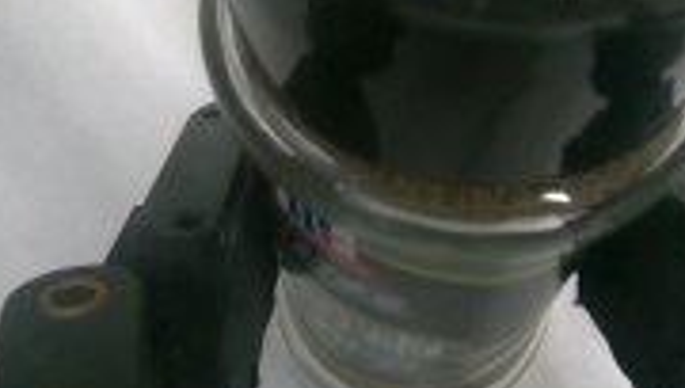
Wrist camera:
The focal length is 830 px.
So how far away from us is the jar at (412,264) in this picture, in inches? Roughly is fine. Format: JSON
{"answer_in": 2}
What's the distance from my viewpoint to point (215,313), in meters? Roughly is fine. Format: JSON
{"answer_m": 0.07}
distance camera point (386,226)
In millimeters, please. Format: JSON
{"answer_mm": 53}
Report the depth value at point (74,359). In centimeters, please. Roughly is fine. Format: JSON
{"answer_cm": 6}
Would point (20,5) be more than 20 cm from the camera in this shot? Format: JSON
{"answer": false}
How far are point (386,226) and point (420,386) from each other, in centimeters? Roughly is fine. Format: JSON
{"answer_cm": 4}
